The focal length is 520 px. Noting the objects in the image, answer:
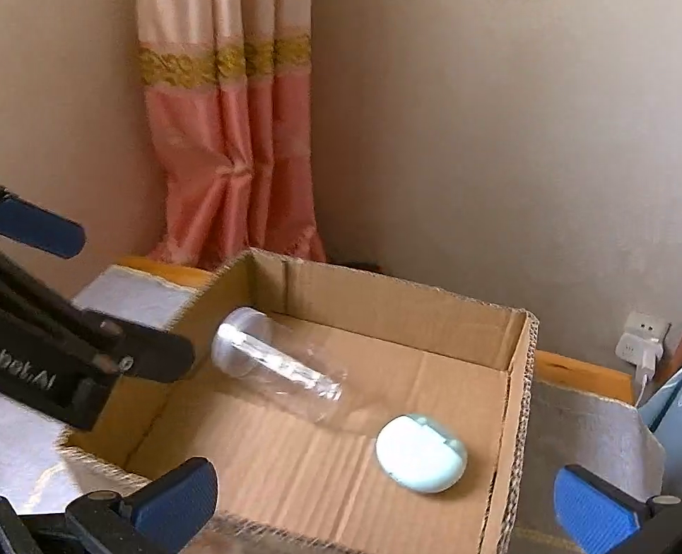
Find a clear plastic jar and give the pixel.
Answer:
(279, 364)

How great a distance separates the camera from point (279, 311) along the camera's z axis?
0.48 meters

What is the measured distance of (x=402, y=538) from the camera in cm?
28.9

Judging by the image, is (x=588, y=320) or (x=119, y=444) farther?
(x=588, y=320)

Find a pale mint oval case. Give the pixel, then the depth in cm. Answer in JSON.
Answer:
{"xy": [420, 453], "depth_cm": 31.6}

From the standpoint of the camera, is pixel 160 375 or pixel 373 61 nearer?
pixel 160 375

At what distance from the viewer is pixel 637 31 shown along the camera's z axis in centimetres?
67.1

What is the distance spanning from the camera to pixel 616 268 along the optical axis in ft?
2.86

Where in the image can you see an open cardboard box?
(505,425)

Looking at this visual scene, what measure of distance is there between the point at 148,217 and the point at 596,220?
77.6 centimetres

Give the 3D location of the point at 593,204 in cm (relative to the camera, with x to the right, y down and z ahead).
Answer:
(43.5, -13.7, 84.1)

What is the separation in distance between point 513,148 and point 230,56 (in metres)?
0.50

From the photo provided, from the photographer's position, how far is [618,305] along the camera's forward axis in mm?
902

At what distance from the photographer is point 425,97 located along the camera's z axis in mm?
892

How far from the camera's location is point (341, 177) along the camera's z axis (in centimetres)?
104.0

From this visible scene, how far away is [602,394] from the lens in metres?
0.42

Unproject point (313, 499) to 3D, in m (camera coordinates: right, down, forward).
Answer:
(-0.019, 0.141, 0.315)

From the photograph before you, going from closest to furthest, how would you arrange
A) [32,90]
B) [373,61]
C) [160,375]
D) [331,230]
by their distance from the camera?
1. [160,375]
2. [32,90]
3. [373,61]
4. [331,230]

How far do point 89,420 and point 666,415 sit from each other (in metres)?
0.81

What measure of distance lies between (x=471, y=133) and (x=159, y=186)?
544mm
